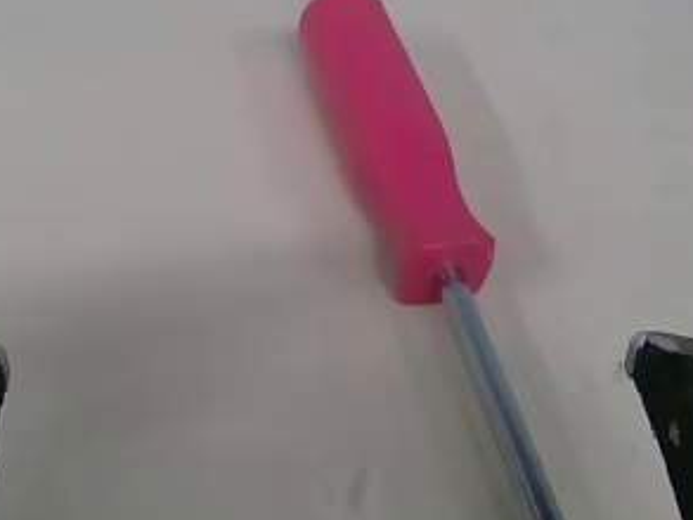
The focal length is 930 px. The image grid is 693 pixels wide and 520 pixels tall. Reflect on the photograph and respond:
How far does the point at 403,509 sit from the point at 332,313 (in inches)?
1.60

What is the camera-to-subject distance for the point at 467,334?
163 mm

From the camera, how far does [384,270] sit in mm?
175

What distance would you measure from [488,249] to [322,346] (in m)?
0.034

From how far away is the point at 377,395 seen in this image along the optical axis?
15.5cm

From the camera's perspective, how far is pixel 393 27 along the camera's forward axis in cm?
22.9

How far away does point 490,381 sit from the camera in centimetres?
15.8

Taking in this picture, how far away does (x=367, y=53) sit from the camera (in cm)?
20.0

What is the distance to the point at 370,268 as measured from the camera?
0.574 ft

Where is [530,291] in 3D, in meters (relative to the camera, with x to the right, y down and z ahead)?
(0.033, 0.006, 0.174)

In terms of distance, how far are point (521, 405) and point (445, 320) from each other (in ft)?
0.069

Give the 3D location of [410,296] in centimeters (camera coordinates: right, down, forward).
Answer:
(1.1, 0.7, 17.0)

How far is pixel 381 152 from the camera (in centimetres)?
18.3

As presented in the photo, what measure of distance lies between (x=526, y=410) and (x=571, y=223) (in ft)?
0.159

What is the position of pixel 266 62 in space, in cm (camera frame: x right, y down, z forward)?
(-1.9, -4.5, 21.5)

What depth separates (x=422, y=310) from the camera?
6.64 inches
